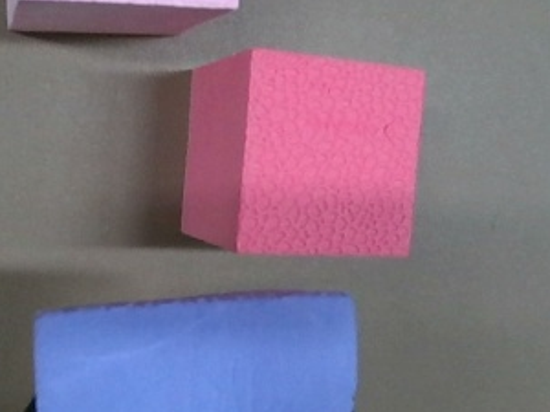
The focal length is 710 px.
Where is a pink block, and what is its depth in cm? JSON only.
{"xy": [303, 143], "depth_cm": 21.0}
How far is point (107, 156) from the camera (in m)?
0.248
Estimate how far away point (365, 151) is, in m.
0.218
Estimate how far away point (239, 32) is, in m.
0.263
